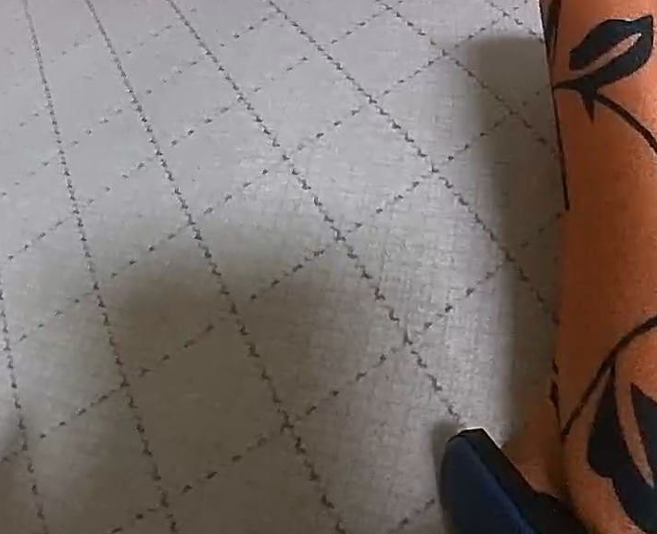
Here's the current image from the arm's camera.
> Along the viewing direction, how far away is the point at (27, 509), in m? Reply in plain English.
In camera coordinates, the point at (27, 509) has a depth of 0.126 m.
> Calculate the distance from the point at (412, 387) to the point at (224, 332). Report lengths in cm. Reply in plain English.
The distance from the point at (412, 387) to the point at (224, 332) is 5.1 cm.
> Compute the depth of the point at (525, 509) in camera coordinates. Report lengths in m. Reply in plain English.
The point at (525, 509) is at a depth of 0.086 m.
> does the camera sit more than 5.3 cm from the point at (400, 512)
Yes
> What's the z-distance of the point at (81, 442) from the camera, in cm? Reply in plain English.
The point at (81, 442) lies at roughly 13.6 cm from the camera.
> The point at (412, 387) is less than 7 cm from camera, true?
No
